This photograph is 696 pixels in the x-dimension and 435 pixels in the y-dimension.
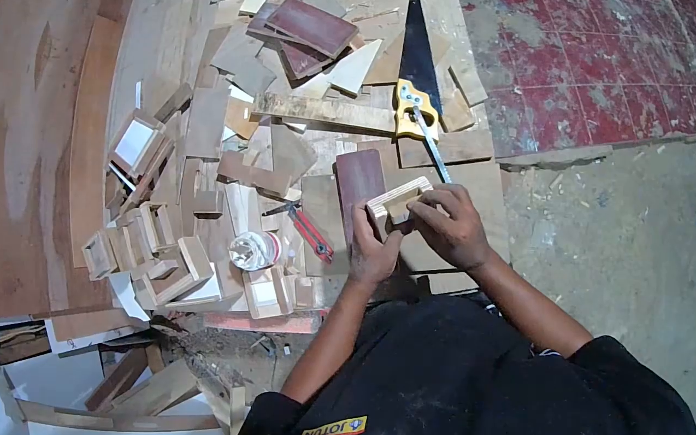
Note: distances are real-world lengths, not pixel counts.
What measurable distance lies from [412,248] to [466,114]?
0.332 m

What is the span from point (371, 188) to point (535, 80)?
1.096 m

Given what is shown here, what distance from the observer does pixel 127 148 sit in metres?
0.715

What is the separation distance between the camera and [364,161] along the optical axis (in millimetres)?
718

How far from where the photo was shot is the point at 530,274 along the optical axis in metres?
1.386

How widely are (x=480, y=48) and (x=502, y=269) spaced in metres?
1.238

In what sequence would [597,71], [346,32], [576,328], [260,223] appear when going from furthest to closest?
[597,71]
[260,223]
[346,32]
[576,328]

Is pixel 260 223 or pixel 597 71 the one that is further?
pixel 597 71

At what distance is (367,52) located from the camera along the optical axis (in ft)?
2.458

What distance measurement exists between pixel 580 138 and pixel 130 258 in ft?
5.702

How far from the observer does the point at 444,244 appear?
0.446 meters

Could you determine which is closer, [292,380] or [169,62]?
[292,380]

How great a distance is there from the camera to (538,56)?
1247 mm

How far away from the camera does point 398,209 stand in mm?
486

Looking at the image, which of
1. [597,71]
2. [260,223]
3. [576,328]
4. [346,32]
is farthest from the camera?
[597,71]

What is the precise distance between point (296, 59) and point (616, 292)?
174.6 centimetres

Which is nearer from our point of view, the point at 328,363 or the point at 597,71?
the point at 328,363

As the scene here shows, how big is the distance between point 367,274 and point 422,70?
0.512 metres

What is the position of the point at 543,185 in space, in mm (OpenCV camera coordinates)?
(901, -141, 1362)

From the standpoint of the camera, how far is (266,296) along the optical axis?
0.753 meters

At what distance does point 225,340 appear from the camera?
1.537m

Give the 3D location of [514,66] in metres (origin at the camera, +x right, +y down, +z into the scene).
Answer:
(0.734, -0.679, 1.266)

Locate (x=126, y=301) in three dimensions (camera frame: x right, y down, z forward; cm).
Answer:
(-65.8, 25.3, 81.3)
